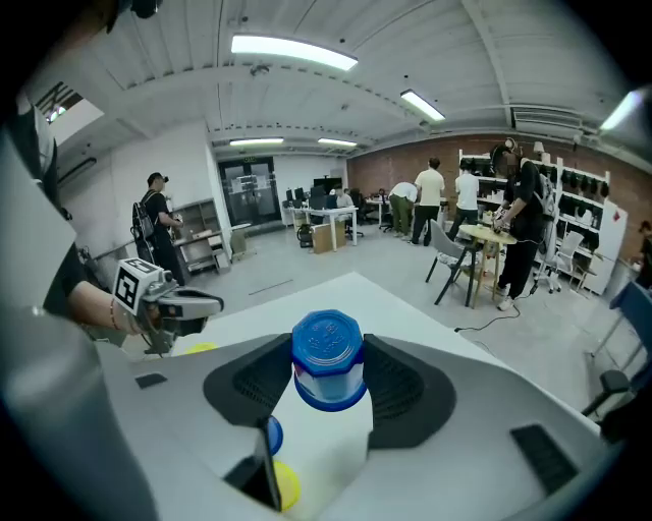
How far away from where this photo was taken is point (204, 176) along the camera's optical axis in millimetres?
2133

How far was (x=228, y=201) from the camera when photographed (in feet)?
14.914

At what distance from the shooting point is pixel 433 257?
2.312 m

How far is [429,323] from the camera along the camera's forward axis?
0.989 feet

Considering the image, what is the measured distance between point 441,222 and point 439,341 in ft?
13.227

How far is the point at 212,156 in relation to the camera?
2736mm

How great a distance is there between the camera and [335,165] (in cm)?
580.9

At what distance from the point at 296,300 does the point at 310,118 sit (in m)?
4.147

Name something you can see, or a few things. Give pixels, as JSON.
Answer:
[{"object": "blue cup", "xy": [328, 362]}]

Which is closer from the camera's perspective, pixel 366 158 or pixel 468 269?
pixel 468 269

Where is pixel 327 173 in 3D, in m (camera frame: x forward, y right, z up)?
(5.784, 0.028, 3.547)

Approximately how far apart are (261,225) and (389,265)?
4755 millimetres

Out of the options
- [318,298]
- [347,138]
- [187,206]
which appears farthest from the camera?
[347,138]

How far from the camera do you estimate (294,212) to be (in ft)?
14.833

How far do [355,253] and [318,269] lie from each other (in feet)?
2.664

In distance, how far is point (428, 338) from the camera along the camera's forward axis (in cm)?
26.8

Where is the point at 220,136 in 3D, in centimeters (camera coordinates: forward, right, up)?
(251.1, -240.8, 280.9)

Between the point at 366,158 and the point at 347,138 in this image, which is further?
the point at 366,158
